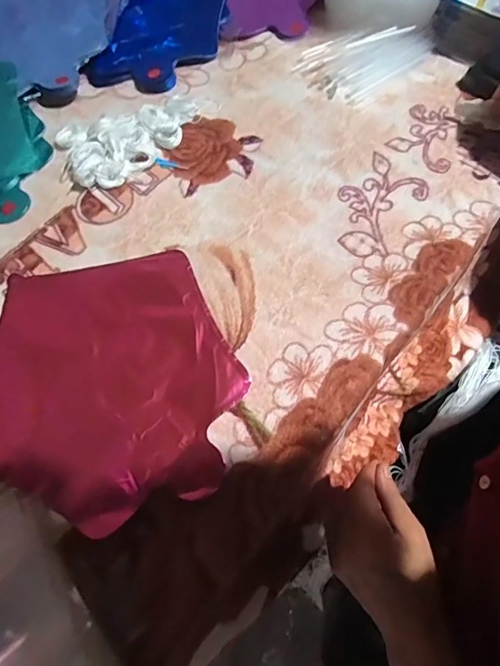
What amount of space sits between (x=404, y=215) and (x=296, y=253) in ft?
0.381

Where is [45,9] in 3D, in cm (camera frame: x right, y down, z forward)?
(-27.1, -44.0, 60.7)

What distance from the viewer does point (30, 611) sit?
1.064 ft

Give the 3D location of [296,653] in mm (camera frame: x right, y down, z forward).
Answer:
(110, 678, 974)

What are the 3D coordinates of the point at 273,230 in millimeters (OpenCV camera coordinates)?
(26, -103, 430)

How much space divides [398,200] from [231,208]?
170mm

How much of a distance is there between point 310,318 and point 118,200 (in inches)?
9.59

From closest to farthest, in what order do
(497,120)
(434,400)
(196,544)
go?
(196,544) → (497,120) → (434,400)

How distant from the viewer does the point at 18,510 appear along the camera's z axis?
352mm

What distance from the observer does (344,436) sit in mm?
469

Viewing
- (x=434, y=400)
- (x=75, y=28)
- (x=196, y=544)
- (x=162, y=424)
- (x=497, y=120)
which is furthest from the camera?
(x=75, y=28)

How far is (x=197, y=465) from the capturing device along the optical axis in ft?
1.150

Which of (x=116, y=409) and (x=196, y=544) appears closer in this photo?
(x=196, y=544)

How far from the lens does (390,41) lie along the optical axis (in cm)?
48.8

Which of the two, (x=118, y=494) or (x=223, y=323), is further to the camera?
(x=223, y=323)

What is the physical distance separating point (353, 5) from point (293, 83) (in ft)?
0.402

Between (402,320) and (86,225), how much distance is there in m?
0.328

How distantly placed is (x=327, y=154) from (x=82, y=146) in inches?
10.37

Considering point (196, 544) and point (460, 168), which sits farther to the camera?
point (460, 168)

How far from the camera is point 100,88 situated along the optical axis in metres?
0.544

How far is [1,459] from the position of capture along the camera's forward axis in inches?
14.68

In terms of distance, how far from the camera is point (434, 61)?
0.486m

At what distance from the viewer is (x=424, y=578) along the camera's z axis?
1.016 ft
